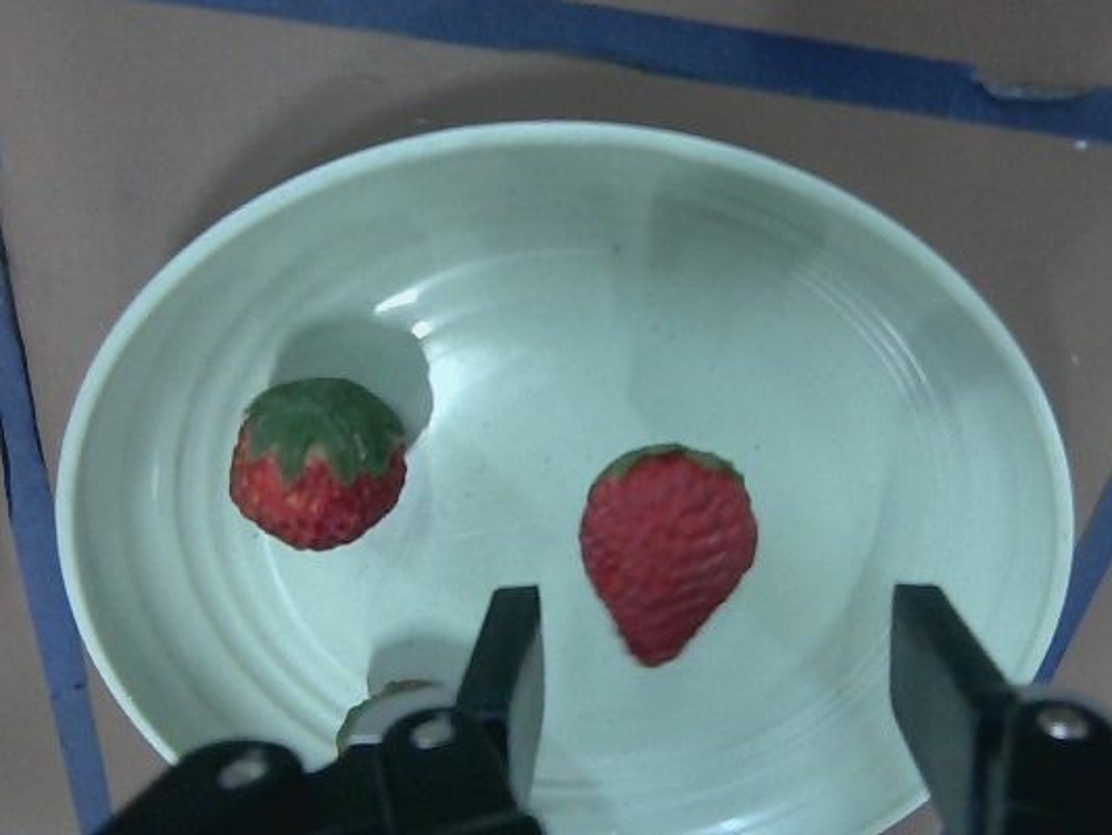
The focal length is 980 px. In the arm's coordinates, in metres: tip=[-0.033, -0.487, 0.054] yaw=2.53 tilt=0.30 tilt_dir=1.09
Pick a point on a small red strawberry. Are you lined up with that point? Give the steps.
Small red strawberry: pixel (666, 520)
Where the gripper would land: (704, 516)
Gap right in the image ≈ -0.007 m
Gap up in the image ≈ 0.000 m
Image right, in the arm's axes = (cos(yaw), sin(yaw)) = (cos(2.53), sin(2.53)) = (-0.819, 0.574)
Image up, in the arm's axes = (-sin(yaw), cos(yaw)) = (-0.574, -0.819)
Move = gap right * image right + gap up * image up = -0.007 * (-0.819, 0.574) + 0.000 * (-0.574, -0.819) = (0.006, -0.004) m
Target = tip + move = (-0.033, -0.487) + (0.006, -0.004) = (-0.027, -0.491) m
Distance to move = sqrt(0.006^2 + (-0.004)^2) = 0.007 m
Lined up (within 0.02 m)? 0.007 < 0.02, so yes
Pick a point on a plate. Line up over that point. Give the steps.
Plate: pixel (564, 295)
Where the gripper would land: (704, 516)
Gap right in the image ≈ -0.025 m
Gap up in the image ≈ 0.041 m
Image right, in the arm's axes = (cos(yaw), sin(yaw)) = (cos(2.53), sin(2.53)) = (-0.819, 0.574)
Image up, in the arm's axes = (-sin(yaw), cos(yaw)) = (-0.574, -0.819)
Move = gap right * image right + gap up * image up = -0.025 * (-0.819, 0.574) + 0.041 * (-0.574, -0.819) = (-0.003, -0.048) m
Target = tip + move = (-0.033, -0.487) + (-0.003, -0.048) = (-0.036, -0.535) m
Distance to move = sqrt((-0.003)^2 + (-0.048)^2) = 0.048 m
Lined up before the move (within 0.02 m)? 0.048 >= 0.02, so no
